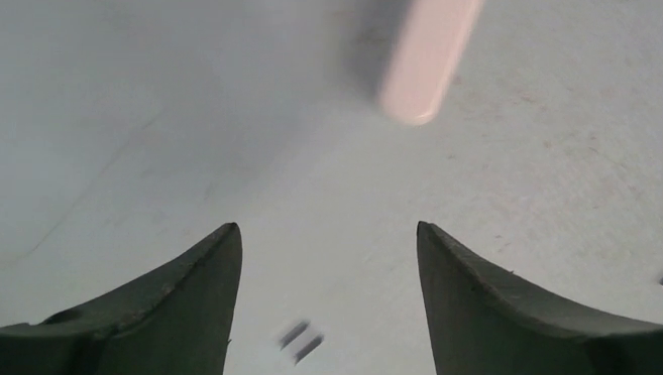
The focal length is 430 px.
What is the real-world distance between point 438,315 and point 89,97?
0.726 feet

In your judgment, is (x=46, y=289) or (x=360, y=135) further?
(x=46, y=289)

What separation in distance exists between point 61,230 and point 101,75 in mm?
95

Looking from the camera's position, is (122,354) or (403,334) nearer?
(122,354)

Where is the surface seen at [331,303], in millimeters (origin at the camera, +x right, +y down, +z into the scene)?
(0, 69, 257)

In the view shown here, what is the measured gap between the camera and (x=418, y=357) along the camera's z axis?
0.858 feet

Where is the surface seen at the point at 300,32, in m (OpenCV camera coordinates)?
(-0.017, -0.083, 0.231)

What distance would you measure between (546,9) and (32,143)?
0.293 meters

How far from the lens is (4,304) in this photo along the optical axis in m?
0.264

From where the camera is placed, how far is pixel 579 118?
0.234 metres

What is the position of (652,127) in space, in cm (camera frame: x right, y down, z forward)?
(17.6, -3.3, 23.4)

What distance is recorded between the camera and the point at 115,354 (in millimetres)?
64

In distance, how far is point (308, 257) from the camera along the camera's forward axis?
25.3cm

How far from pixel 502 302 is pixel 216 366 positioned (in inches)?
3.09

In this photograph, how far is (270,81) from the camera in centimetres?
23.6

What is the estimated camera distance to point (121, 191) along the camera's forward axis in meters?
0.249

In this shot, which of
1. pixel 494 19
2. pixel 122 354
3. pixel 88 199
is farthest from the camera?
pixel 88 199

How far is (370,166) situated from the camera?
0.795 feet

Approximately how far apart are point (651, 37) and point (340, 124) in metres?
0.171

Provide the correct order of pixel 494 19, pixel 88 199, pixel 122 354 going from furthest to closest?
pixel 88 199
pixel 494 19
pixel 122 354

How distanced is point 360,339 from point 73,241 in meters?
0.180

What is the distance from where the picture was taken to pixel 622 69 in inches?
9.01

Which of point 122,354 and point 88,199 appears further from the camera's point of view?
point 88,199
